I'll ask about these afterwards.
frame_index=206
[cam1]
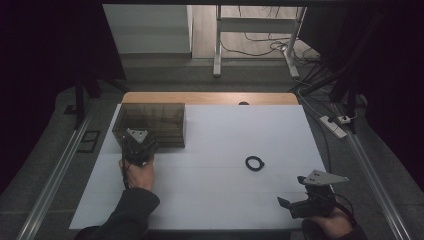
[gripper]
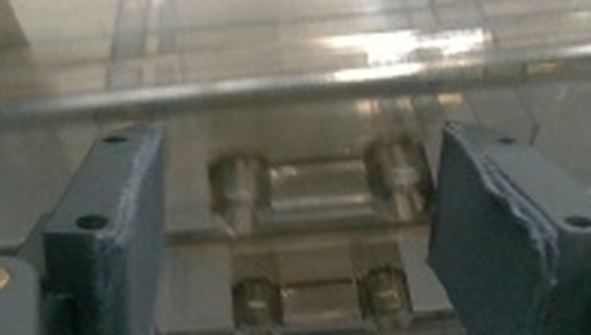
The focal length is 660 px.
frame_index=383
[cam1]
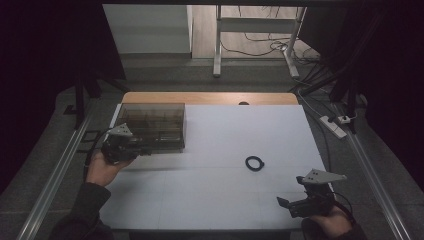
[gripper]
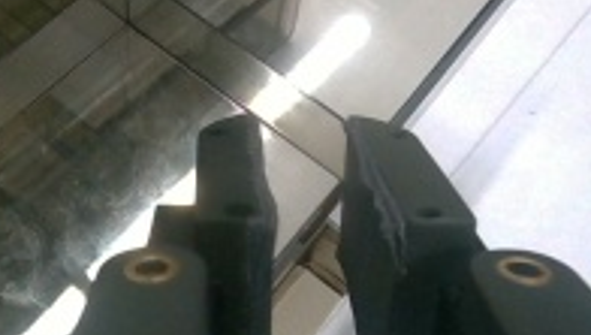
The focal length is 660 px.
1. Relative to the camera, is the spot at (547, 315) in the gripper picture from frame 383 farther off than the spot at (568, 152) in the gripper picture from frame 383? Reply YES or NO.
NO
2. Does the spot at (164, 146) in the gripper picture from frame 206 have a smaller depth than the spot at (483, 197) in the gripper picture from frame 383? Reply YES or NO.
YES
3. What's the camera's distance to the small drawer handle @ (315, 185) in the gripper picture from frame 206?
0.112 m
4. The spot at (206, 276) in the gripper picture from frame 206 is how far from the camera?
0.126 m
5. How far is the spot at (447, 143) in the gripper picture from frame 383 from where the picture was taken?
0.236 m
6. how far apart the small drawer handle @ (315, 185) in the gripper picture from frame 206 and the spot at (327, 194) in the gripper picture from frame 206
0.003 m
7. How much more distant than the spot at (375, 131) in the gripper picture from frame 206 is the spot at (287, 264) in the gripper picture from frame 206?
0.027 m
